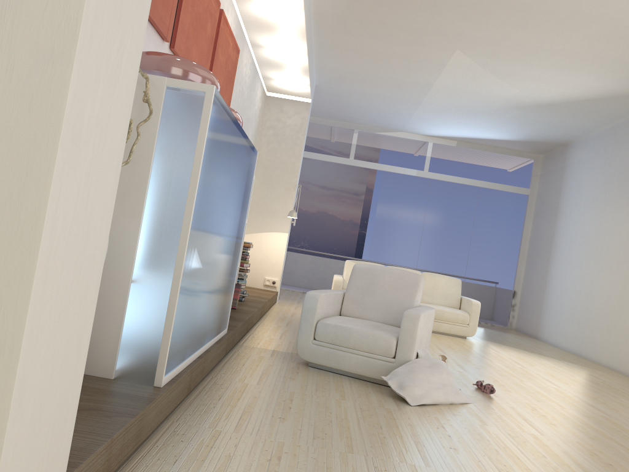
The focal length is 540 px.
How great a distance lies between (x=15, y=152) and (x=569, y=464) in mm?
2972

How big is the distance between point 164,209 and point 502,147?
9.73m

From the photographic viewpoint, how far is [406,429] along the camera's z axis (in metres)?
3.01

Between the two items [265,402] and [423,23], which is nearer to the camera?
[265,402]

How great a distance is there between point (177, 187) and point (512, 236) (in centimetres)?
976

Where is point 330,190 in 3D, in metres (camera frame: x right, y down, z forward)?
(0.52, -1.43, 17.29)

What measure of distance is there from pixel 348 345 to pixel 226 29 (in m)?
3.19

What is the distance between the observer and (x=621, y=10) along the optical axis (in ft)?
16.7

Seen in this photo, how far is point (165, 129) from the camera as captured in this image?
8.19 feet

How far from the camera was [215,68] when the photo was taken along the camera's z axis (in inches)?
197

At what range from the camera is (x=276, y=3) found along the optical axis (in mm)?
5402

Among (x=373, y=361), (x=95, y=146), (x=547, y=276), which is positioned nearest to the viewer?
(x=95, y=146)

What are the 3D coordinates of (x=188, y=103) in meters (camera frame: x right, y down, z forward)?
(-0.58, -0.61, 2.50)

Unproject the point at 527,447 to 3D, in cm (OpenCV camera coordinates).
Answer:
(120, 119, 306)

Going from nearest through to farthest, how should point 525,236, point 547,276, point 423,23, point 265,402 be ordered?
point 265,402 → point 423,23 → point 547,276 → point 525,236

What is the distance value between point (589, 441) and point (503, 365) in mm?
2581

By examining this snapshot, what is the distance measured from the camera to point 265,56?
6.97 meters

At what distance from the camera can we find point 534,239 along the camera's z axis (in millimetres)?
10726

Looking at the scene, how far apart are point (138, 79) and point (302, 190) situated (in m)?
14.1

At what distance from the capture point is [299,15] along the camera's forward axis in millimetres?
5566

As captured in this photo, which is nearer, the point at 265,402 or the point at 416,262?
the point at 265,402

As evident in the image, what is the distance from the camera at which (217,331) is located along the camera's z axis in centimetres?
369

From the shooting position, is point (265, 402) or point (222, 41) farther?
point (222, 41)
